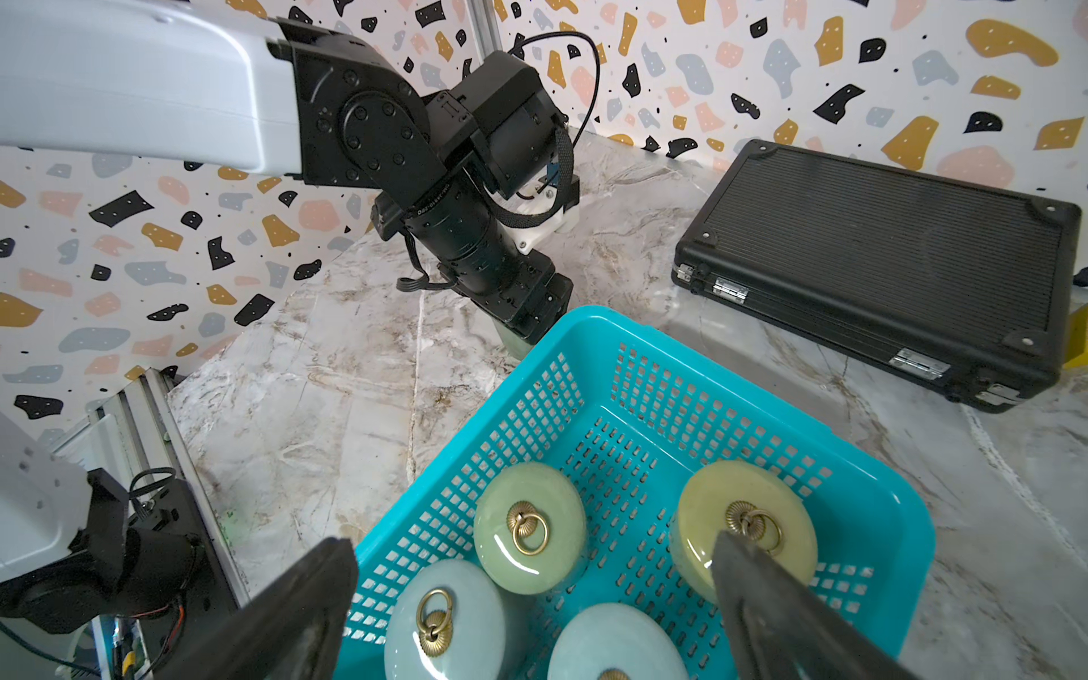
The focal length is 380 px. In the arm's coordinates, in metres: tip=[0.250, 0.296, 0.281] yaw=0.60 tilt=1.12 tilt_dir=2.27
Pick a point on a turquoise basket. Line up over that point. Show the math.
Turquoise basket: pixel (613, 404)
Spot straight below the gripper: (593, 610)
Error right in the picture ≈ 0.027 m
Error up in the picture ≈ 0.164 m
Picture right, in the arm's axes = (cos(yaw), sin(yaw)) = (cos(0.60), sin(0.60)) = (0.825, 0.565)
Picture up, in the arm's axes = (-sin(yaw), cos(yaw)) = (-0.565, 0.825)
Move = error right × picture right + error up × picture up = 0.027 × (0.825, 0.565) + 0.164 × (-0.565, 0.825) = (-0.070, 0.151) m
Goal = tip + move = (0.250, 0.296) + (-0.070, 0.151) = (0.180, 0.447) m
Distance to move = √((-0.070)² + 0.151²) = 0.166 m
Lined up to begin with (within 0.02 m)? 0.166 ≥ 0.02, so no
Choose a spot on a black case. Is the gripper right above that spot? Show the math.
Black case: pixel (908, 267)
Spot straight below the gripper: (593, 610)
Error right in the picture ≈ 0.304 m
Error up in the picture ≈ 0.244 m
Picture right, in the arm's axes = (cos(yaw), sin(yaw)) = (cos(0.60), sin(0.60)) = (0.825, 0.565)
Picture up, in the arm's axes = (-sin(yaw), cos(yaw)) = (-0.565, 0.825)
Move = error right × picture right + error up × picture up = 0.304 × (0.825, 0.565) + 0.244 × (-0.565, 0.825) = (0.113, 0.373) m
Goal = tip + move = (0.250, 0.296) + (0.113, 0.373) = (0.363, 0.669) m
Distance to move = √(0.113² + 0.373²) = 0.390 m
Lined up (within 0.02 m)? 0.390 ≥ 0.02, so no
